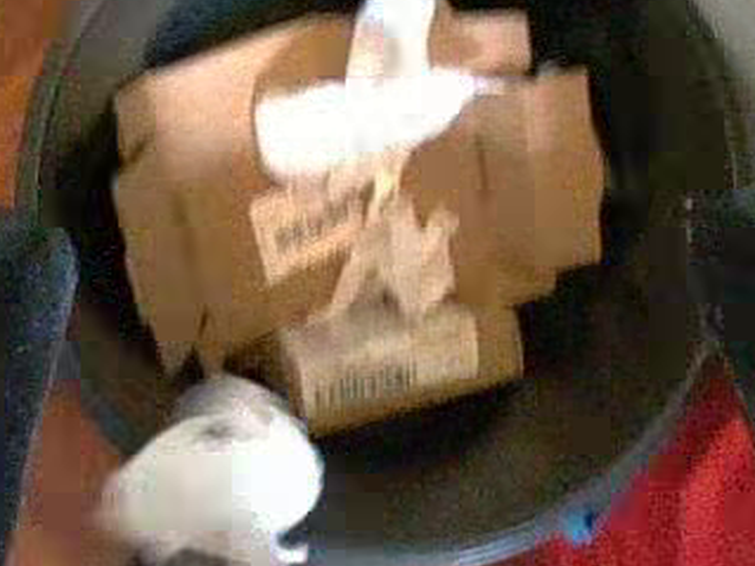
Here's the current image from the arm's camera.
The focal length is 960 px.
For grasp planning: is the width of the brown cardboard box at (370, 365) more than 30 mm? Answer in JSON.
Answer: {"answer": true}
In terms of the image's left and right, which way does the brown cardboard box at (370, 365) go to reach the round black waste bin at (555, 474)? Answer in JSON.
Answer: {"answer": "right"}
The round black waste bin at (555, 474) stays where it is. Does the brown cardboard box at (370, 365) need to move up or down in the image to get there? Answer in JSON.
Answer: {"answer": "down"}
